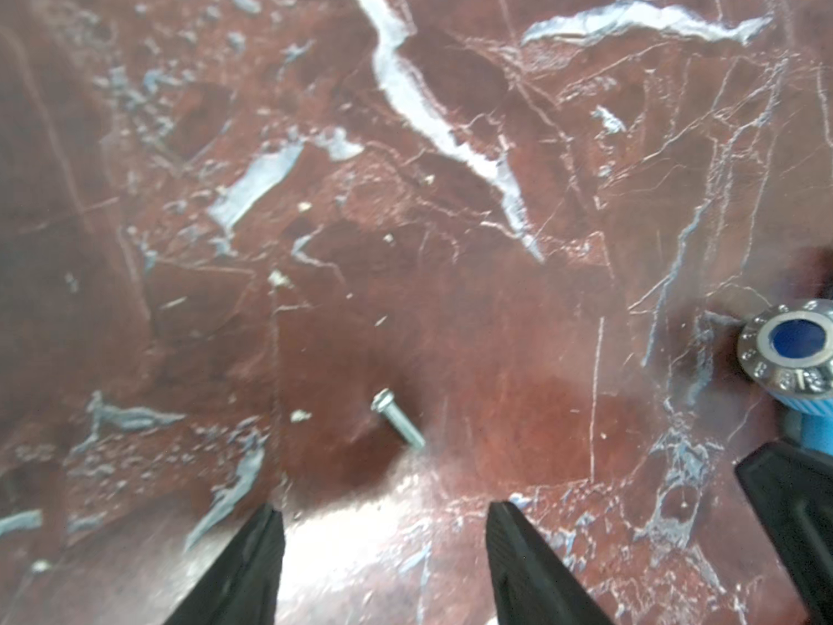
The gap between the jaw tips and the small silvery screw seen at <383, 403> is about 3.1cm.
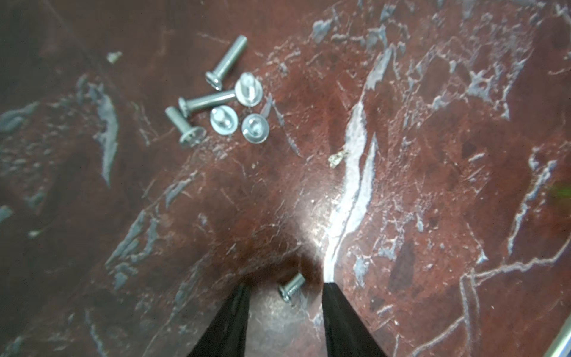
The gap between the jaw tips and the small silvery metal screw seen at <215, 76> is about 9.4cm.
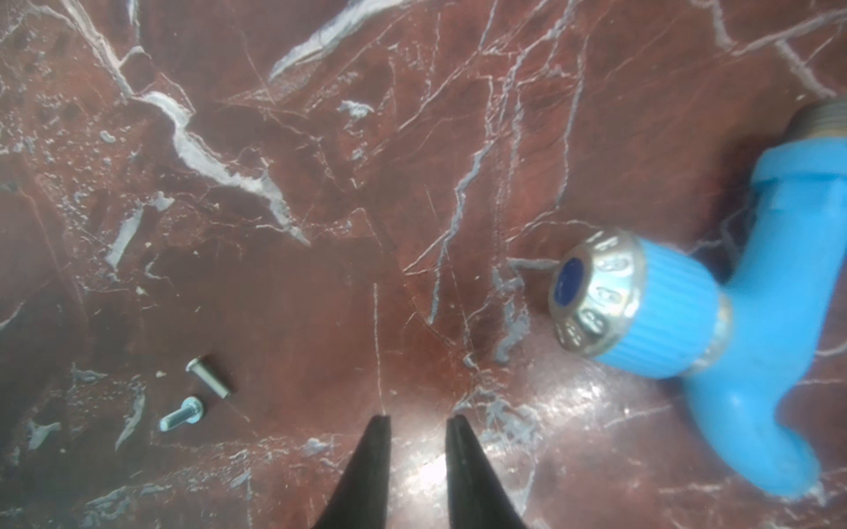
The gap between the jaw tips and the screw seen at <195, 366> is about 11.2cm.
